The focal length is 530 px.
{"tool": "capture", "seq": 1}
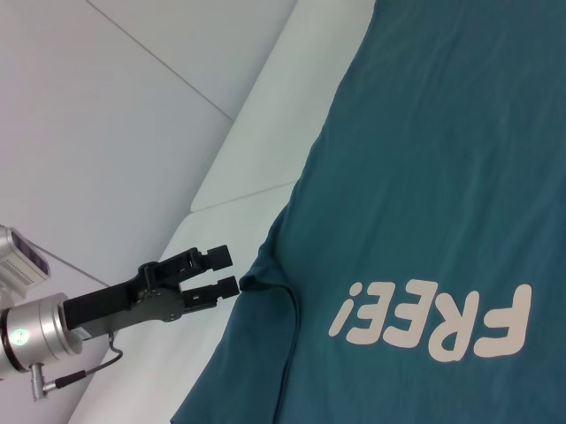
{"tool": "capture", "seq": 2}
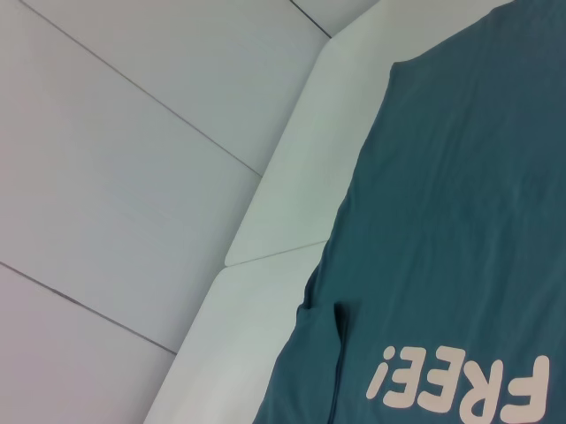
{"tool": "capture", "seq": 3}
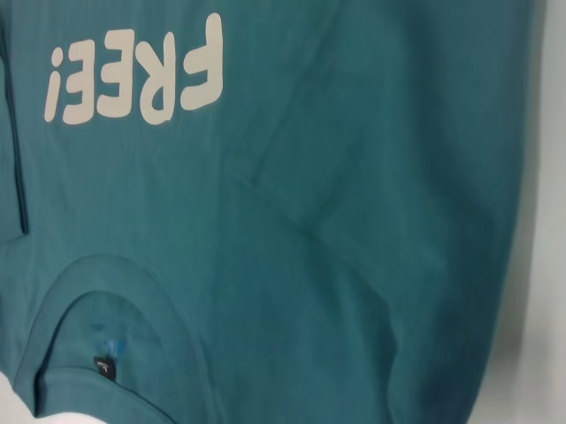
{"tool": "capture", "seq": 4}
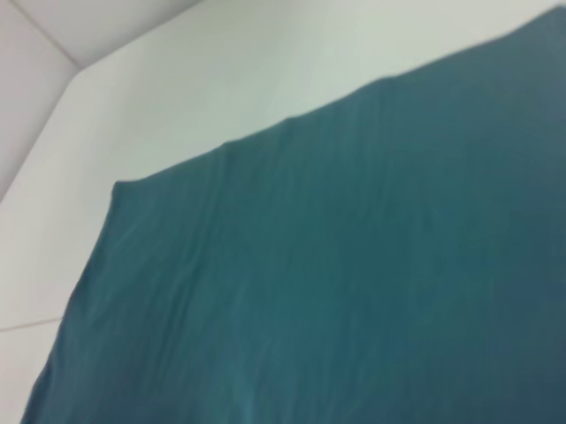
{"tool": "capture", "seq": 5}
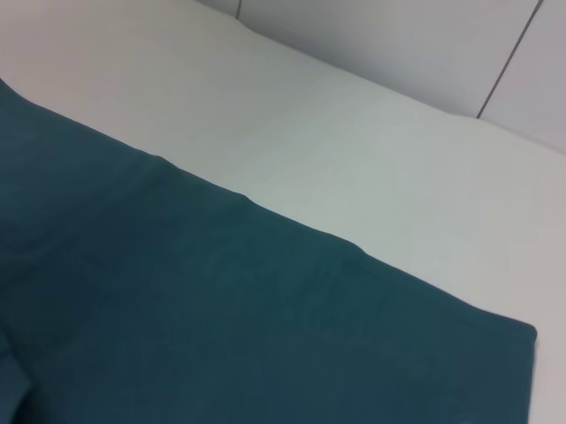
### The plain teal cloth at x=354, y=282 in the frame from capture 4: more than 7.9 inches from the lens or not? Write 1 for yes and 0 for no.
1

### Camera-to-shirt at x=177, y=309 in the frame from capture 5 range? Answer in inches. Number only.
14.2

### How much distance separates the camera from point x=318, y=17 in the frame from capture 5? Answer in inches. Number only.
30.6

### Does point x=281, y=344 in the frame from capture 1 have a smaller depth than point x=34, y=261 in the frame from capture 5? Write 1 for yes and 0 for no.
0

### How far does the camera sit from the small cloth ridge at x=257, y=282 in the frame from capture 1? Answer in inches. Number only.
21.7

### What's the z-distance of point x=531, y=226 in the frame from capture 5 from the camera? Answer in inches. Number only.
22.5

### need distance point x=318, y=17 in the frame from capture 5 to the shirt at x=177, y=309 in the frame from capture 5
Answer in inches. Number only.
21.9

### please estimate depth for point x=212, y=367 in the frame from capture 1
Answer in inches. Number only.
21.4

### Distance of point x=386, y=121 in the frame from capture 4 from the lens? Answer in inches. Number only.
18.6

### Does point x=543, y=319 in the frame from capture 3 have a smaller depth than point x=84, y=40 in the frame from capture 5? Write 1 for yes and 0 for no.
1

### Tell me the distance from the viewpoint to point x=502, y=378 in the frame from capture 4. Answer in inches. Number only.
11.6

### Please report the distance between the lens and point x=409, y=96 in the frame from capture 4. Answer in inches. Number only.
18.7

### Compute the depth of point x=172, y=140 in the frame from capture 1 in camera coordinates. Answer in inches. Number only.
37.9

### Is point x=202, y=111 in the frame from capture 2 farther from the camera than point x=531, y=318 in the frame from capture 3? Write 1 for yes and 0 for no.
1

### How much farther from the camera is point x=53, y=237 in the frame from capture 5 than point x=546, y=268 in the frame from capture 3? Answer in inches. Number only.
7.5

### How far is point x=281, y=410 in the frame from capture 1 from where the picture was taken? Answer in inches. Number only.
17.3

